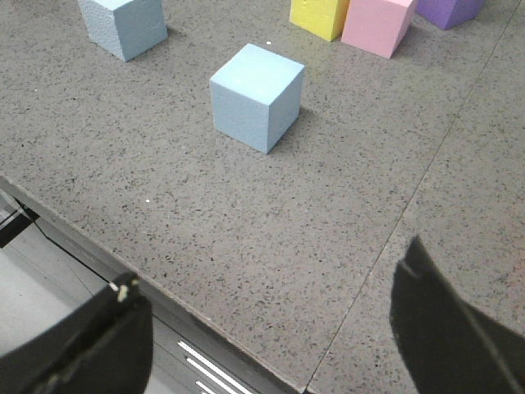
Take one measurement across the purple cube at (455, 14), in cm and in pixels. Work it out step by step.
Physical size ≈ 6.8 cm
Edges: (421, 14), (476, 14)
Size in pixels = 476 - 421 = 55 px
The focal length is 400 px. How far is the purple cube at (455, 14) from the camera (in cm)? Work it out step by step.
Depth = focal length · physical size / size in pixels = 400 · 6.8 / 55 = 49.5 cm
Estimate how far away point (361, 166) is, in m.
0.361
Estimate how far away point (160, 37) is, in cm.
45.1
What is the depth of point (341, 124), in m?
0.391
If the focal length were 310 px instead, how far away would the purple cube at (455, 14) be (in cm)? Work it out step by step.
Depth = focal length · physical size / size in pixels = 310 · 6.8 / 55 = 38.3 cm
